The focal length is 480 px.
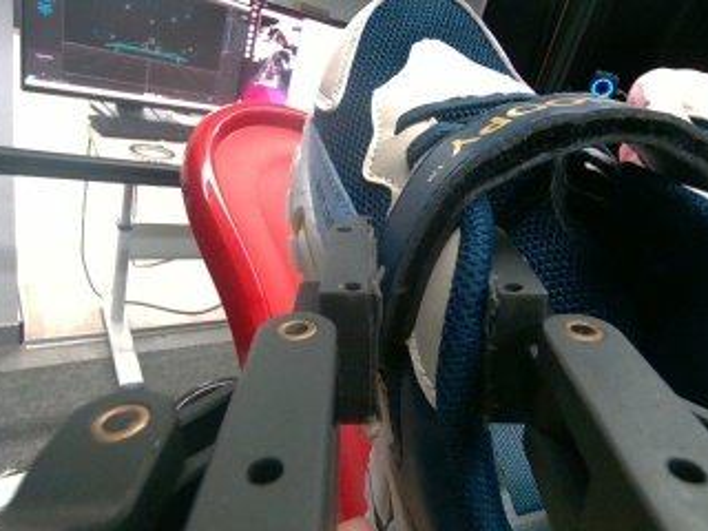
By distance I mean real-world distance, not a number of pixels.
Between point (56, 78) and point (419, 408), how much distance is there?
1.536m

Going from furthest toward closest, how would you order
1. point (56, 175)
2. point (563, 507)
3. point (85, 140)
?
point (85, 140) → point (56, 175) → point (563, 507)

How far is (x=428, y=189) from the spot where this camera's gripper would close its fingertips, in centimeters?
1.9

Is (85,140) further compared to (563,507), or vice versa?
(85,140)

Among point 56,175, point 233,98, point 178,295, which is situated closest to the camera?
point 56,175

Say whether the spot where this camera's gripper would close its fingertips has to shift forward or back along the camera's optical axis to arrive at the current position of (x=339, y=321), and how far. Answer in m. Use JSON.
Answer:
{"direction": "back", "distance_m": 0.023}

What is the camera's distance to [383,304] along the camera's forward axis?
0.094 m

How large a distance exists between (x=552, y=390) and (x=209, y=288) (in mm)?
2194

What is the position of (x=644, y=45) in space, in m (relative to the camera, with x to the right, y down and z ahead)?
(0.781, -0.591, 1.234)

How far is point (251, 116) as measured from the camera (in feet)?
0.902

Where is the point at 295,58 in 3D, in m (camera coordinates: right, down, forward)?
(-0.207, -0.738, 1.724)

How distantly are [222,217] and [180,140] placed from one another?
1.294m

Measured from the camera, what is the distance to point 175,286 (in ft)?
6.882

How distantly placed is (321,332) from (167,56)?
161.4cm

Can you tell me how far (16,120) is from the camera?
1.293m

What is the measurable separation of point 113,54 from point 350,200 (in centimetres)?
150.0

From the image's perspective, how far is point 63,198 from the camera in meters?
1.659

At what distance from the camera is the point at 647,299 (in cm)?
12.6

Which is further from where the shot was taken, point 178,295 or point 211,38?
point 178,295

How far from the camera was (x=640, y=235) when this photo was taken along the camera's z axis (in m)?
0.123

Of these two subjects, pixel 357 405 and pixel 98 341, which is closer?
pixel 357 405

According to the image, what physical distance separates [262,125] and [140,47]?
135.6cm

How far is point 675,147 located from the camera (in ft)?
0.324

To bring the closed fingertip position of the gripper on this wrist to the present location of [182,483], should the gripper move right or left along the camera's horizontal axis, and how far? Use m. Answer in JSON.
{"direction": "left", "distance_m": 0.033}

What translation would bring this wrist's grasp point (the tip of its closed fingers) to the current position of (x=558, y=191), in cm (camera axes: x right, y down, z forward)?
(4.7, -1.6, 2.6)

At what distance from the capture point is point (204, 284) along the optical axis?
2.177m

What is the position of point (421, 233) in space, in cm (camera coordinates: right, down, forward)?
(1.3, -0.6, 9.0)
